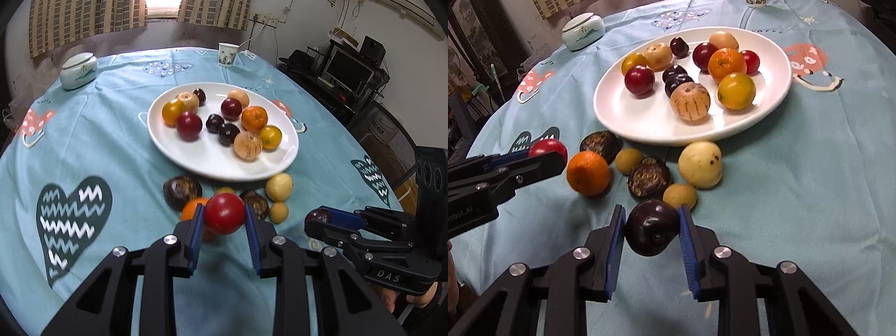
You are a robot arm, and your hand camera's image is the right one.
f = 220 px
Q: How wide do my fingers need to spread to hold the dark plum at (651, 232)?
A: 2.7 centimetres.
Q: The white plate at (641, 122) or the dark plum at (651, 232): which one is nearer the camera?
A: The dark plum.
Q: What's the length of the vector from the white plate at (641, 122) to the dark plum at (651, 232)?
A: 17.2 centimetres.
